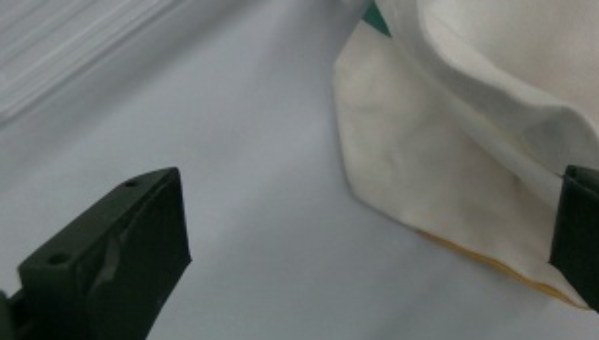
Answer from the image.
Prompt: Depth to the surface at (x=323, y=199), please.
A. 7.1 inches
B. 25.8 inches
C. 3.7 inches
D. 13.6 inches
Response: A. 7.1 inches

Prompt: The surface at (x=344, y=73) — depth?
A. 9.6 inches
B. 6.4 inches
Response: B. 6.4 inches

Prompt: i need the depth for the surface at (x=287, y=333)
A. 31.8 inches
B. 7.3 inches
C. 15.2 inches
Response: B. 7.3 inches

Prompt: How far off is the surface at (x=431, y=99) from whoever took this picture?
A. 12.9 inches
B. 26.2 inches
C. 53.3 inches
D. 6.4 inches
Response: D. 6.4 inches

Prompt: Give the depth of the surface at (x=128, y=140) relative to the camera.
A. 3.4 inches
B. 1.7 inches
C. 7.0 inches
Response: C. 7.0 inches

Prompt: For the log: distance between the surface at (x=452, y=236) and the surface at (x=323, y=199)?
A. 1.2 inches
B. 2.2 inches
Response: B. 2.2 inches

Prompt: Distance from the surface at (x=431, y=99) to the surface at (x=287, y=333)?
A. 6.8 inches
B. 4.5 inches
Response: B. 4.5 inches

Prompt: How far is it from the surface at (x=491, y=264) over to the surface at (x=344, y=73)?
A. 6.7 inches
B. 11.5 inches
C. 2.3 inches
D. 3.9 inches
Response: D. 3.9 inches

